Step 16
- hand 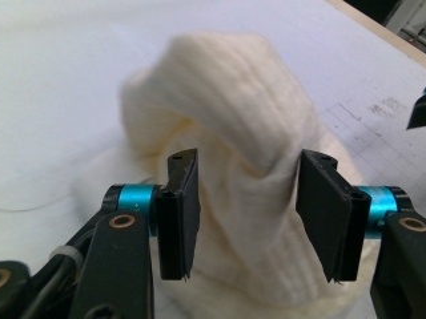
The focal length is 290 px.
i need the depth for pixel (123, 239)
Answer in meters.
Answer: 0.062
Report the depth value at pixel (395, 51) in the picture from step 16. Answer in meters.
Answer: 0.383
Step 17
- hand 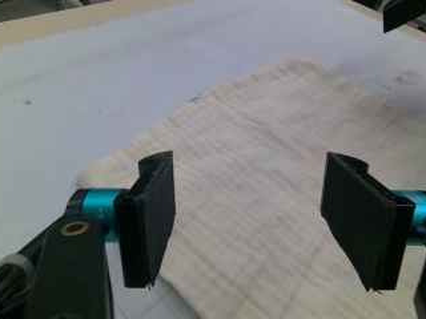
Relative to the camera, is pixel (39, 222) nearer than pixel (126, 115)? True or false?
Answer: True
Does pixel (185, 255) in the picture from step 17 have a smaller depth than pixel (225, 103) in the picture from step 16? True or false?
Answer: False
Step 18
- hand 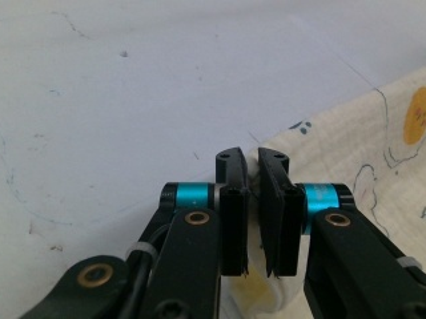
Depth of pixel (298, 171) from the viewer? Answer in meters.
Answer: 0.134
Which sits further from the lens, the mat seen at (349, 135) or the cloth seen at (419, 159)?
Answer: cloth
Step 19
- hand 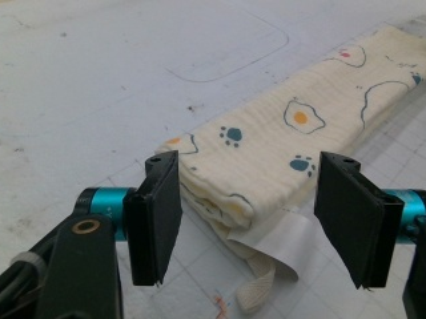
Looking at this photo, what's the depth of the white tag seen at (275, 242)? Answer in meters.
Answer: 0.139
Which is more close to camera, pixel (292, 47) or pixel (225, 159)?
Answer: pixel (225, 159)
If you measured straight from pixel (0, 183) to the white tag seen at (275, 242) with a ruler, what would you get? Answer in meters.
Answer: 0.153
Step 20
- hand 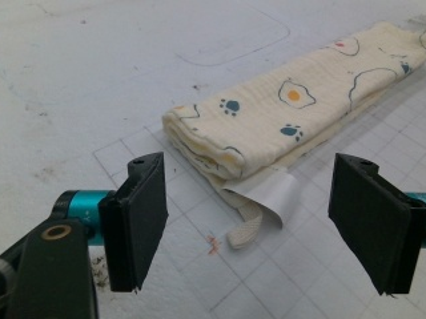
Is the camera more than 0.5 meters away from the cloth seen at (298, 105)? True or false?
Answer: False
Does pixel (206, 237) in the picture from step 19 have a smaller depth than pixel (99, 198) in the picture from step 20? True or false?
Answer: False
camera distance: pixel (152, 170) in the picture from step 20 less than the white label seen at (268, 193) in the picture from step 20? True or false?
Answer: True
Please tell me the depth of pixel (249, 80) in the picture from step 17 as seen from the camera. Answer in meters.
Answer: 0.306
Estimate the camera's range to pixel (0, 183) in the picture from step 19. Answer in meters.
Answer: 0.164
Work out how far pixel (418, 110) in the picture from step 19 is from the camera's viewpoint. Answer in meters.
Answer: 0.239
